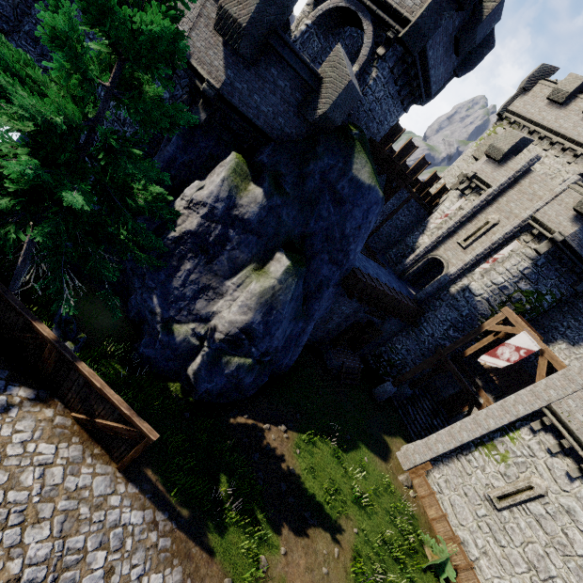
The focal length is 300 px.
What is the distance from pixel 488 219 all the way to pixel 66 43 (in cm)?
2269

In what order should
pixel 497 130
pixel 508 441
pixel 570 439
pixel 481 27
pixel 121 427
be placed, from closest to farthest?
pixel 121 427
pixel 481 27
pixel 570 439
pixel 508 441
pixel 497 130

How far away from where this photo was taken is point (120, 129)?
13181mm

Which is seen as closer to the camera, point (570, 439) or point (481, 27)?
point (481, 27)

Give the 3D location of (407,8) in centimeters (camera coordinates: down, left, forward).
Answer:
(-1017, -416, 1085)

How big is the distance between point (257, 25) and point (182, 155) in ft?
15.4

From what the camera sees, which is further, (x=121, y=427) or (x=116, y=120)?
(x=116, y=120)

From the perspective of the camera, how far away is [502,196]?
65.8 feet

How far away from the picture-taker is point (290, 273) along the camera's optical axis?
11.5 metres

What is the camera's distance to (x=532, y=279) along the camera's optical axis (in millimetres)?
18459

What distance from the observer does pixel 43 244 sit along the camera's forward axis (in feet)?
18.9

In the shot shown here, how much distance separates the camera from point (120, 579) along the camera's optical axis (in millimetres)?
6539

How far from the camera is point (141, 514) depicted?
7459 millimetres

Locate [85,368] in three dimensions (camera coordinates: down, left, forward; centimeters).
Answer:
(172, 465, 671)

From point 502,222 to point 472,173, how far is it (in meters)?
4.29

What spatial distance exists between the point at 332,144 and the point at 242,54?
4473 millimetres

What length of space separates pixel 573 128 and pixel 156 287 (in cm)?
2923

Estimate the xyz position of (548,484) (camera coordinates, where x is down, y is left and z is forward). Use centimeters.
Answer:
(863, -1147, 1364)

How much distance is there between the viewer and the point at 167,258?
34.6 ft

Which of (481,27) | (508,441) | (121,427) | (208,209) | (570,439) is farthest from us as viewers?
(508,441)

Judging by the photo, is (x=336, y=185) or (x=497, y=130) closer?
(x=336, y=185)

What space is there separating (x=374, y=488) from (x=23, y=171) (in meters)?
17.6

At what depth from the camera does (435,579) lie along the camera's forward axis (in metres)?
13.9
